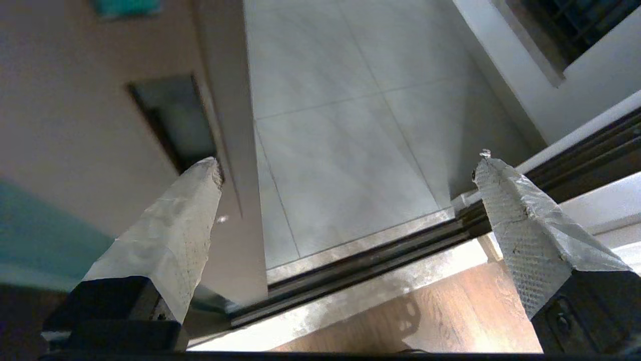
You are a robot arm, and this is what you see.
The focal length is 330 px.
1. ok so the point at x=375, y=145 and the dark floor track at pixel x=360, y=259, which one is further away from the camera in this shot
the point at x=375, y=145
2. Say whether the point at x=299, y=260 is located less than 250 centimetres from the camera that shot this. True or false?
true
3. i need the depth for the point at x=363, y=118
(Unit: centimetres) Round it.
roughly 148 centimetres
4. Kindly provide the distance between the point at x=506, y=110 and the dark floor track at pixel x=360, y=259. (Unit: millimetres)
roughly 1078 millimetres
